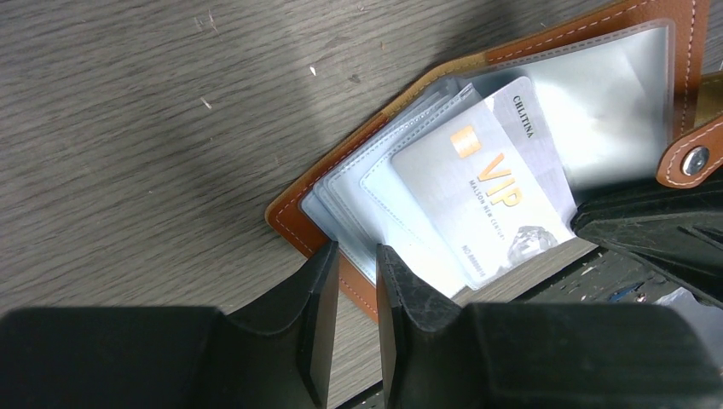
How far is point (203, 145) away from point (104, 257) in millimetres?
49

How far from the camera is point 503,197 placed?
0.149 m

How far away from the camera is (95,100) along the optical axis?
0.323 feet

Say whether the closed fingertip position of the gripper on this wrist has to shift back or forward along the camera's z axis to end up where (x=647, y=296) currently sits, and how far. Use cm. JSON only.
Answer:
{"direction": "forward", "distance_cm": 16.0}

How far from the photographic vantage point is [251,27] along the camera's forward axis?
0.349 ft

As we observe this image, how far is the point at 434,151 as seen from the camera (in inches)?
5.34

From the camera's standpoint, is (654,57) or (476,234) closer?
(654,57)

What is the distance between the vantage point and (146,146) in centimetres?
10.8

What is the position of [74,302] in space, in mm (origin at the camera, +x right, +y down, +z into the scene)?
(-94, 32, 119)

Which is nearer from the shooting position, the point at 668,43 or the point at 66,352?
the point at 66,352

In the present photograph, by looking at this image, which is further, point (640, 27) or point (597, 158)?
point (597, 158)

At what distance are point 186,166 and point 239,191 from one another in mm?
19

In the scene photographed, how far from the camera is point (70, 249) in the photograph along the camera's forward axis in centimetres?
11.2

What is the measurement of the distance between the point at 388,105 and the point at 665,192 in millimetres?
114

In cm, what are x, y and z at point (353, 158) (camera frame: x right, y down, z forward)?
(-0.3, -1.7, 13.1)

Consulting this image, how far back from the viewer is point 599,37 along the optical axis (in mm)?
122

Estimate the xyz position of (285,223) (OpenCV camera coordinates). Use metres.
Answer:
(-0.028, 0.007, 0.135)

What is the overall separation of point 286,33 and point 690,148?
0.423 feet

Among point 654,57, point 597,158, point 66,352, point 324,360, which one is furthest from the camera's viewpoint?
point 597,158

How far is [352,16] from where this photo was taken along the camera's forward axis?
117 mm

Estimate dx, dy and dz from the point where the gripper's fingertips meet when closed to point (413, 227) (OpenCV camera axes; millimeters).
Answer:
(24, -9, 3)

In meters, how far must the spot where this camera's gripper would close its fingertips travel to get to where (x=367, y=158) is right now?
0.039

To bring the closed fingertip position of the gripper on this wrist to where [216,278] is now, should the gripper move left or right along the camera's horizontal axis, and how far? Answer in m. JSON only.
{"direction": "left", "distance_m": 0.051}

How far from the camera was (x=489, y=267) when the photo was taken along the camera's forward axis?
0.170 metres

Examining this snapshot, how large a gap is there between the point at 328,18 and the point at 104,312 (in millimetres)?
106

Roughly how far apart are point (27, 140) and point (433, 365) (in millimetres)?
115

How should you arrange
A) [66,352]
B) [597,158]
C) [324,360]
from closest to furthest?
[66,352], [324,360], [597,158]
